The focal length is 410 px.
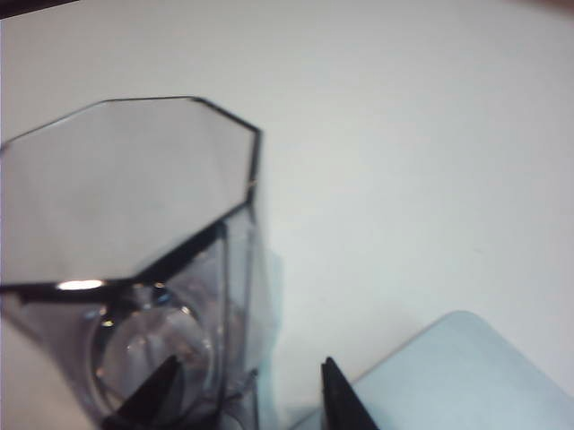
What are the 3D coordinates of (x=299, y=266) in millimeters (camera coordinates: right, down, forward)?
(4, 27, 210)

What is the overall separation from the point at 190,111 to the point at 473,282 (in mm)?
239

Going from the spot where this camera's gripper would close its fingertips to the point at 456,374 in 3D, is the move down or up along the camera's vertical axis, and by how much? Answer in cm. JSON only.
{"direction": "down", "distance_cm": 2.0}

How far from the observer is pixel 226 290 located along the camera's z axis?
0.200 m

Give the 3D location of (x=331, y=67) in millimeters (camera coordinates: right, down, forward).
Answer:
(34, -129, 359)

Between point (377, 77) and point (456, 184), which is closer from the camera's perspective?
point (456, 184)

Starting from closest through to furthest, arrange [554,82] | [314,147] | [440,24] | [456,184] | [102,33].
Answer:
[456,184]
[314,147]
[554,82]
[440,24]
[102,33]

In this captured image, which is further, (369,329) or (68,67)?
(68,67)

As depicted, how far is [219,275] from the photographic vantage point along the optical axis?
8.13 inches

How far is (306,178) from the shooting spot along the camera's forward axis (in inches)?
10.15

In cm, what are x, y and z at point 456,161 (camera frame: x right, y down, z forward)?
(10.4, -3.3, 26.0)

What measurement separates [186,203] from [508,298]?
0.593 feet

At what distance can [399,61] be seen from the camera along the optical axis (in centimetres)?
35.9

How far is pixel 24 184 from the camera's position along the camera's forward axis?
0.272 meters

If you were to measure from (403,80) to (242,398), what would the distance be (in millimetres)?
275

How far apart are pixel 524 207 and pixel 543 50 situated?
0.679 feet

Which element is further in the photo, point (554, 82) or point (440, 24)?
point (440, 24)

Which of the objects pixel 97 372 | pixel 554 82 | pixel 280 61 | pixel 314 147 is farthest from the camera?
pixel 280 61

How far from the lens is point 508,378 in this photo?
0.142 metres

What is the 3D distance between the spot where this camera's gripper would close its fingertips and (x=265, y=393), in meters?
0.080

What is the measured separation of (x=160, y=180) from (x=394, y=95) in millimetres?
189

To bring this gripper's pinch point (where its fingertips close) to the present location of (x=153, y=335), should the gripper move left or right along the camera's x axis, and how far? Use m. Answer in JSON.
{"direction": "left", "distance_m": 0.053}

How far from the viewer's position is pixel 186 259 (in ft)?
0.706

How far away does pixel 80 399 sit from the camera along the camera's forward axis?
169 mm

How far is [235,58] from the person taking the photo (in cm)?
38.3

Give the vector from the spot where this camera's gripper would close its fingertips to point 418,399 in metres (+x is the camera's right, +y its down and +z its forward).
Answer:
(0.052, 0.026, 0.043)

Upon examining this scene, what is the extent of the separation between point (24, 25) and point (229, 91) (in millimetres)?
321
